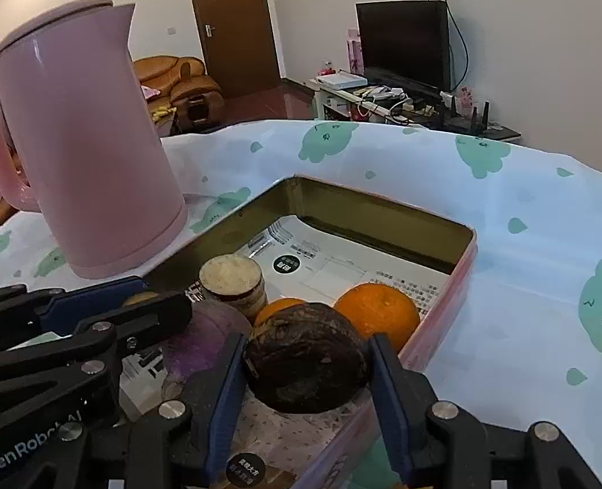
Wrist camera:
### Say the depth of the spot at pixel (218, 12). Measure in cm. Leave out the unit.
341.4

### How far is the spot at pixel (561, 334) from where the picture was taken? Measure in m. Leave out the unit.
0.168

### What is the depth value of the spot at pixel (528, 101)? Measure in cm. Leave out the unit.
111.8

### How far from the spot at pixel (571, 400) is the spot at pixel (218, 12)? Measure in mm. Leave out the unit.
4463

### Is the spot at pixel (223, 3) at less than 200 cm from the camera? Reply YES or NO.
NO

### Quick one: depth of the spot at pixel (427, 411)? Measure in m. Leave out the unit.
0.071

